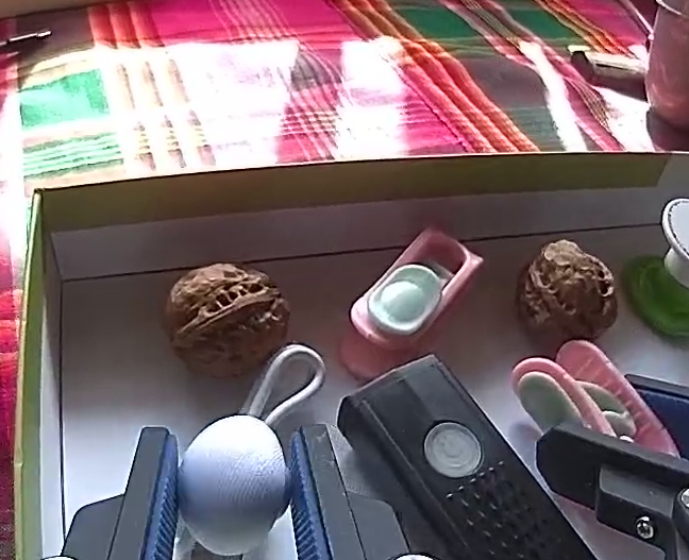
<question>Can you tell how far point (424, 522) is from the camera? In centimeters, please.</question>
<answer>~12.5 centimetres</answer>
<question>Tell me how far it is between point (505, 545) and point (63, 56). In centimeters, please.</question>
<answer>~25.0 centimetres</answer>
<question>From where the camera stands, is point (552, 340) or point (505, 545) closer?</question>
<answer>point (505, 545)</answer>
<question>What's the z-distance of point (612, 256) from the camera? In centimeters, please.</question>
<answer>~21.5 centimetres</answer>
